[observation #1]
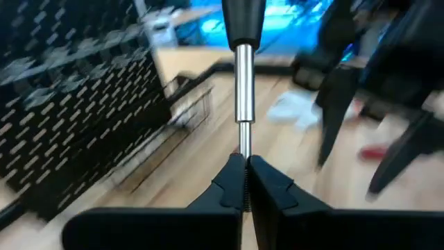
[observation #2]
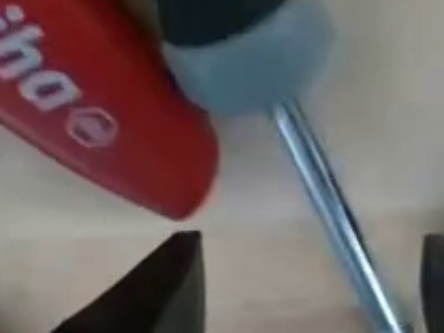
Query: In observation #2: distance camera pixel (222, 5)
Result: 3.3 in
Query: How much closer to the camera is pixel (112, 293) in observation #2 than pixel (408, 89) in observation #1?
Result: 4.0 in
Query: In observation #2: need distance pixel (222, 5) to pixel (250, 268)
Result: 2.5 in
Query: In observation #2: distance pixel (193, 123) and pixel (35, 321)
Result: 2.4 in
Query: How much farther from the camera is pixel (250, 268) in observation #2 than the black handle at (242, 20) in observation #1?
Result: 1.2 in
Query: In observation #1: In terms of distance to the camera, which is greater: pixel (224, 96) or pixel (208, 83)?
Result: Pixel (208, 83)
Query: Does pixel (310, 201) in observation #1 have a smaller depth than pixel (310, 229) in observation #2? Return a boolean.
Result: True
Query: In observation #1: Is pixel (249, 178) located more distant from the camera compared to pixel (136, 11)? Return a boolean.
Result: False
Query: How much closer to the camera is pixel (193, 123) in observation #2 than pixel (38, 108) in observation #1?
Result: 7.3 in
